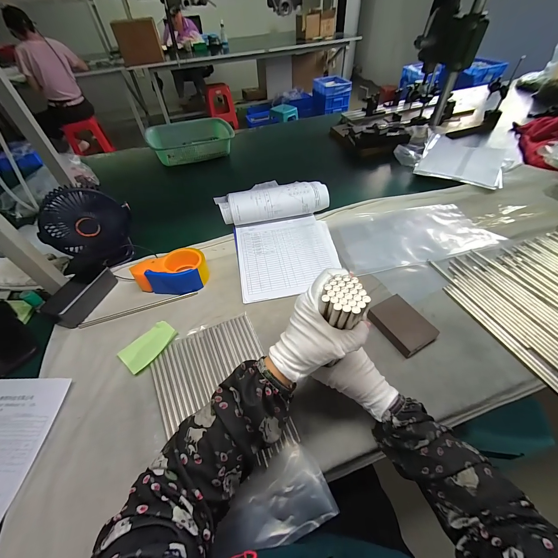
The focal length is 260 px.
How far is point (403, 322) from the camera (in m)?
0.44
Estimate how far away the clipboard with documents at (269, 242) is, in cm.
58.9
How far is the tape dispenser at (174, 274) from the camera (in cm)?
54.3
